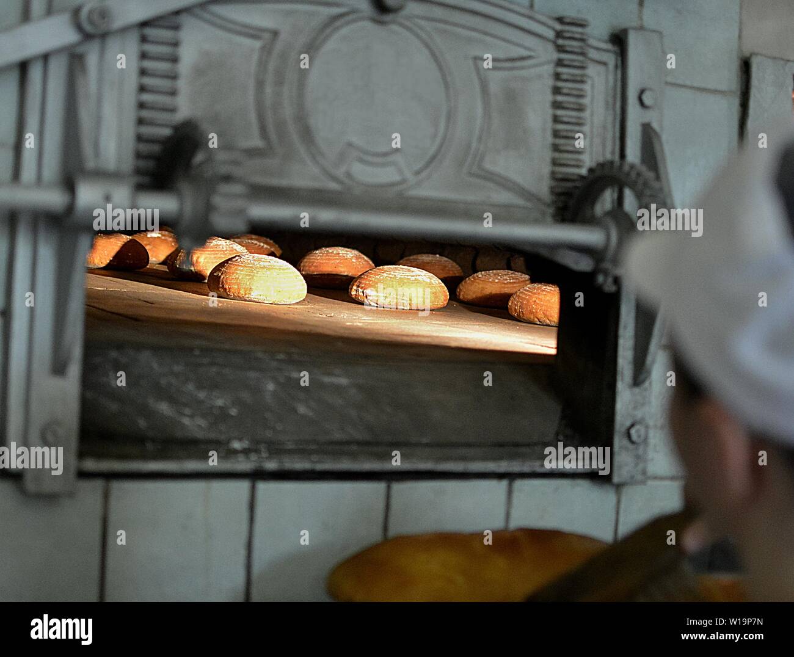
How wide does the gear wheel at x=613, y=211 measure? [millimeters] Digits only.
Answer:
170
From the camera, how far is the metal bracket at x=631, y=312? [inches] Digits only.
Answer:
73.3
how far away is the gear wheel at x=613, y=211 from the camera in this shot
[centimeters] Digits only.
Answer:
174.1
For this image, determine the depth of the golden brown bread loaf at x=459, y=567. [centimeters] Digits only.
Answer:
165.8
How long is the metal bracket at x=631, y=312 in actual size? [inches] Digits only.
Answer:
26.0
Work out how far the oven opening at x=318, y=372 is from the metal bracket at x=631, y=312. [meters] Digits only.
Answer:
0.468
